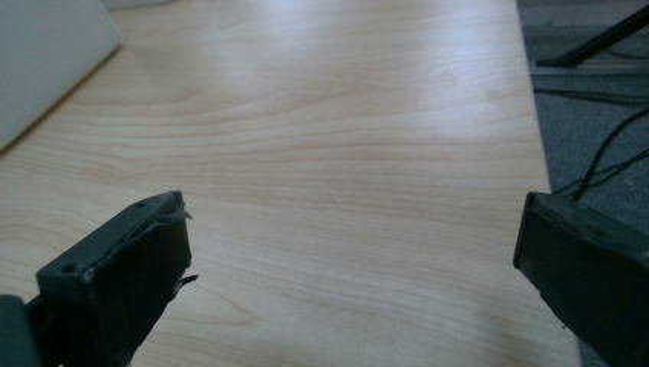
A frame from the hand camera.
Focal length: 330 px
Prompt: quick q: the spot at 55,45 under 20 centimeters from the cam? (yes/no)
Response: no

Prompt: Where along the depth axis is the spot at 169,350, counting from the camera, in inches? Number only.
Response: 4.6

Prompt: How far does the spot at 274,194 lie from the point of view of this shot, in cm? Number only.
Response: 15.3

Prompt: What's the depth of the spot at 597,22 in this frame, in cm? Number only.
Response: 117.9

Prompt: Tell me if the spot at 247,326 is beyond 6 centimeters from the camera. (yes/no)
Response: yes

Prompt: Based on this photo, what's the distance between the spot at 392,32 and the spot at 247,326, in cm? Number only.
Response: 20.4

